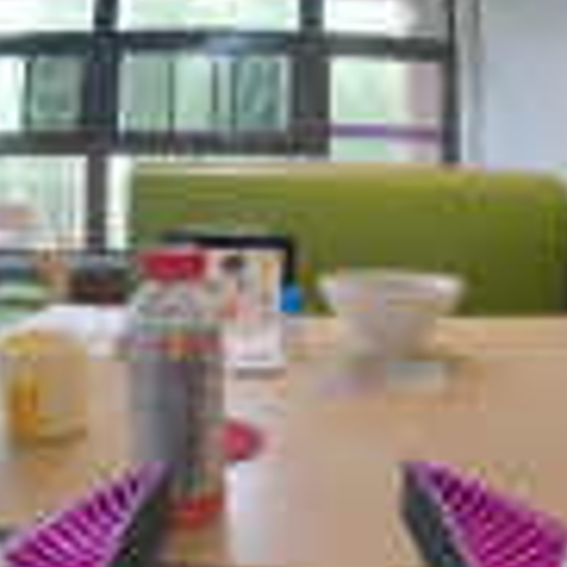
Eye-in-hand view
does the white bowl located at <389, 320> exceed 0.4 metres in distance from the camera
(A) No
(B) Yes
B
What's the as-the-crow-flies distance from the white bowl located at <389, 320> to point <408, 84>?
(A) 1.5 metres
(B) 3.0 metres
B
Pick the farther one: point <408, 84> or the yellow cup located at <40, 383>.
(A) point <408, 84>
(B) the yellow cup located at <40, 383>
A
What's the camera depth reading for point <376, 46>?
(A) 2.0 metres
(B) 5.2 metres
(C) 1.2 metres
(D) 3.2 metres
D
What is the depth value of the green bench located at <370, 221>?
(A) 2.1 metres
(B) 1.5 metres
B
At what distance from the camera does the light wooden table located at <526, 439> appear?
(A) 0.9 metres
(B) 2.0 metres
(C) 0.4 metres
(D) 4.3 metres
C
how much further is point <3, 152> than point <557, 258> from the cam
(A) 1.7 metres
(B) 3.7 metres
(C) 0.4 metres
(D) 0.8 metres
A
